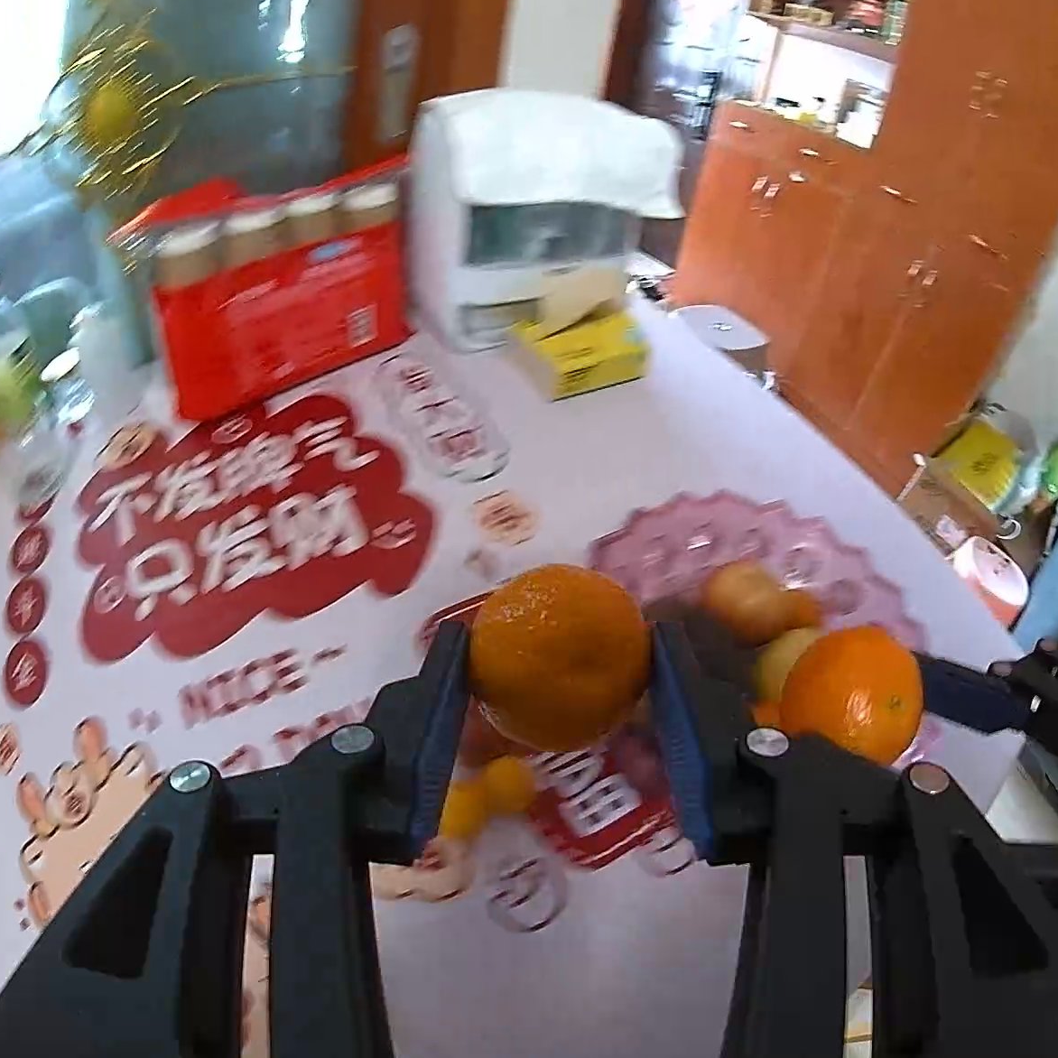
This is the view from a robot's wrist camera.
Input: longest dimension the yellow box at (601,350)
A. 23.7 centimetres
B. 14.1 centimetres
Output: B
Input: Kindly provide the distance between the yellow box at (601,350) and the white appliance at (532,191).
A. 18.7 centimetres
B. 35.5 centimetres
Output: A
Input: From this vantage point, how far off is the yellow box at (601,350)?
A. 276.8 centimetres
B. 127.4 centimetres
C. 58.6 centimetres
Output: C
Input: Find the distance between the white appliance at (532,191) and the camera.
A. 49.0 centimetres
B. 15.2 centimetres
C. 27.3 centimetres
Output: A
